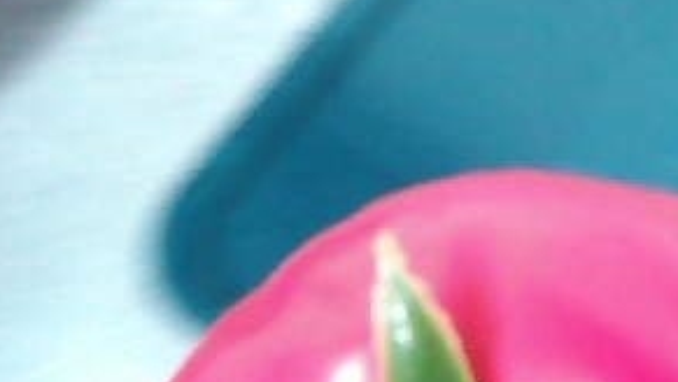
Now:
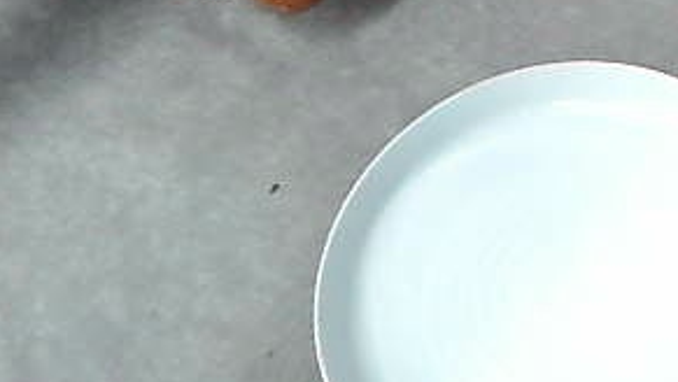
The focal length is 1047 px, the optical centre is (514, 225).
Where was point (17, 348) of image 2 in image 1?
out of view
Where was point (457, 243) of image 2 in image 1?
out of view
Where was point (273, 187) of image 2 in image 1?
out of view
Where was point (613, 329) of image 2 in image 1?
out of view
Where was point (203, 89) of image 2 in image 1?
out of view
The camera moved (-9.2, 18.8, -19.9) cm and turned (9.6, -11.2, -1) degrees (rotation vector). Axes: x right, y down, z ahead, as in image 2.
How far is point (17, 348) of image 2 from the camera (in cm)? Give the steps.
Match in image 1: out of view, so can't triangulate
Depth ≈ 45.1 cm
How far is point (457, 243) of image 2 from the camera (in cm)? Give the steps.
Match in image 1: out of view, so can't triangulate
Depth ≈ 41.5 cm
